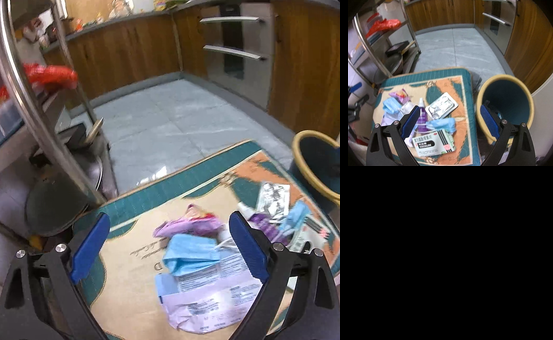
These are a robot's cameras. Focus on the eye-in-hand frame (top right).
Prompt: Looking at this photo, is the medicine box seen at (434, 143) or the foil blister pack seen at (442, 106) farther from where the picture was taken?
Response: I think the foil blister pack.

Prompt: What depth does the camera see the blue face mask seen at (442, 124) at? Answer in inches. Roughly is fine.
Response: 8 inches, roughly.

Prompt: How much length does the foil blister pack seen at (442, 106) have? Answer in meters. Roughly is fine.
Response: Somewhere around 0.10 meters.

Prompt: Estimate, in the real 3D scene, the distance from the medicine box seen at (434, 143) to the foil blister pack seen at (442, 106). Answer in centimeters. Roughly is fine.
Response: It's about 12 centimeters.

